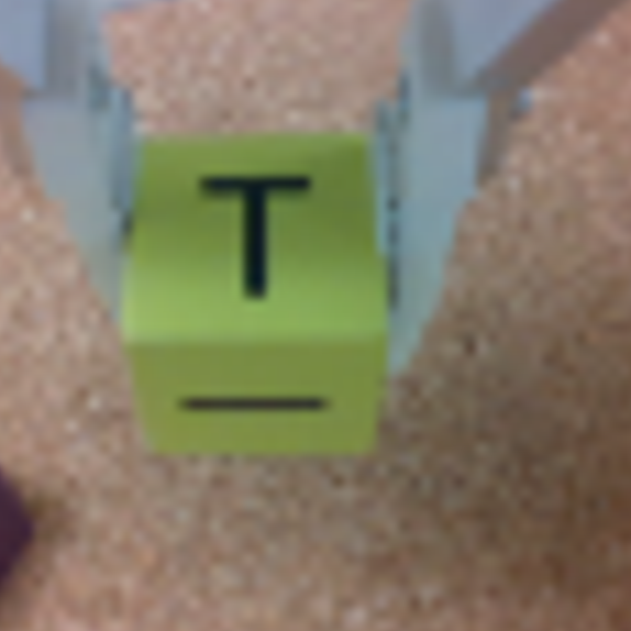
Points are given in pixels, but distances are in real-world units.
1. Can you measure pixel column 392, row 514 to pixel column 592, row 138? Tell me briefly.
12.4 cm
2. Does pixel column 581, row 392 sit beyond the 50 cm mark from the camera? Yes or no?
No
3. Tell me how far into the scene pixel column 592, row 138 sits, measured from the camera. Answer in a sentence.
That's 31.7 cm.
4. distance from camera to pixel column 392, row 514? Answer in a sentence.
The depth is 25.8 cm.
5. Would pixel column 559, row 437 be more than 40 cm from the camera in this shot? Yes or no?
No
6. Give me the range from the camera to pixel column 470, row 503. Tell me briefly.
About 25.9 cm.
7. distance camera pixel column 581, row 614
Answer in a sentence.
That's 24.4 cm.
